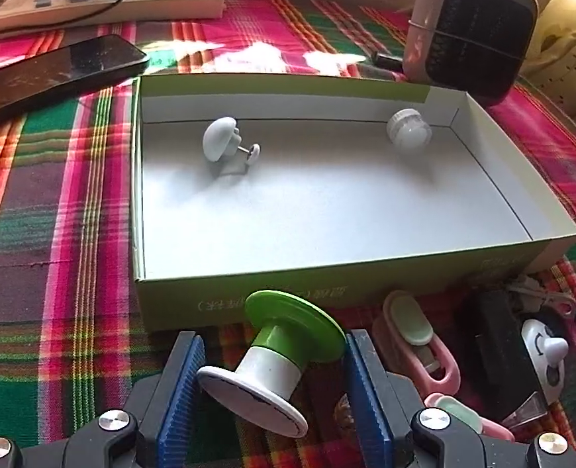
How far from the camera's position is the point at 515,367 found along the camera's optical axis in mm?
143

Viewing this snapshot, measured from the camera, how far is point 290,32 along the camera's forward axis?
1.278ft

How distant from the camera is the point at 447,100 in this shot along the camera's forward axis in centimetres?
28.4

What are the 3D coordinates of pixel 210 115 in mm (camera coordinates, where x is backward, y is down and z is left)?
(-245, -74, 48)

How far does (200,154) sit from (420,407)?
0.184 meters

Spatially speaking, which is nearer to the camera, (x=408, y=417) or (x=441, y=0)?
(x=408, y=417)

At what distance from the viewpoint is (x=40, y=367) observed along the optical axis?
13.3 cm

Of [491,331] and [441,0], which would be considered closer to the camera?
[491,331]

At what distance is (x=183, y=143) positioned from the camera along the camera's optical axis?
229 mm

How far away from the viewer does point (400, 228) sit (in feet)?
0.716

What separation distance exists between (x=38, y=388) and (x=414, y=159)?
25.2 cm

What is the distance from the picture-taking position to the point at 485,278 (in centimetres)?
20.0

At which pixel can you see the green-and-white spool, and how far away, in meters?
[272,364], 0.103 meters

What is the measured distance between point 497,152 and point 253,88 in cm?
17.3

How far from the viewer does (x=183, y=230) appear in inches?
7.42

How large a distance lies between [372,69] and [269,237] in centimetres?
23.3

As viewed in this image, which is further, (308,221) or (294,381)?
(308,221)

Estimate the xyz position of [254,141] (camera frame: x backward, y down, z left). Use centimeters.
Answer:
(-24.3, -5.6, 2.0)
